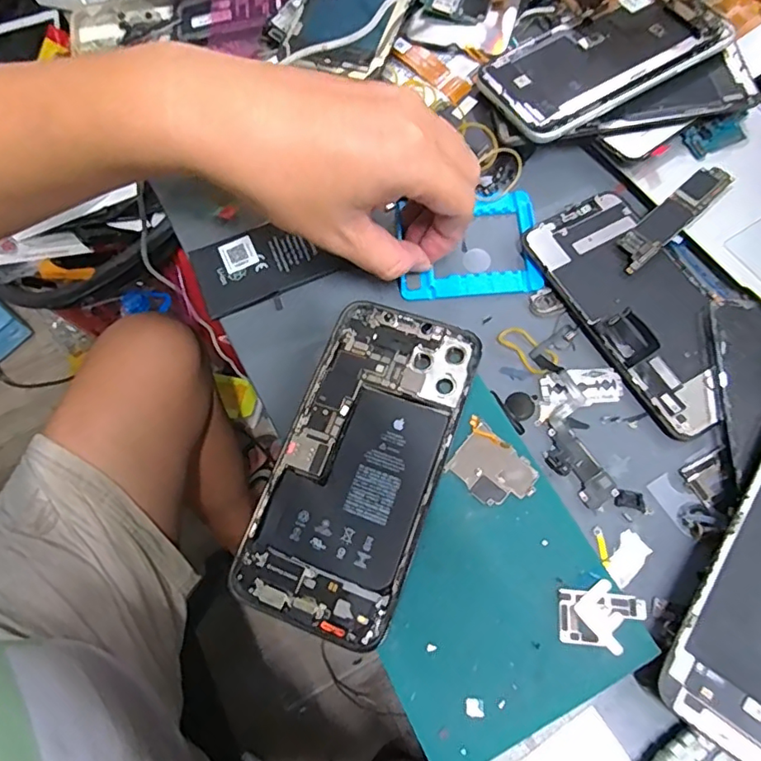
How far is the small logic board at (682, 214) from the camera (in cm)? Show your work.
Opposite edges: (625, 270), (730, 176)
Physical span parallel to the image plane ≈ 8.2 cm
Apparent span = √((730 - 625)² + (270 - 176)²) = 141 px
Focal length ≈ 540 px
Depth = focal length · physical span / apparent span = 540 · 8.2 / 141 = 31.4 cm
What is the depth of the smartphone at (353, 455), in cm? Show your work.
Opposite edges: (407, 312), (297, 627)
Physical span parallel to the image plane ≈ 16.2 cm
Apparent span = √((407 - 297)² + (627 - 312)²) = 334 px
Depth = focal length · physical span / apparent span = 540 · 16.2 / 334 = 26.2 cm
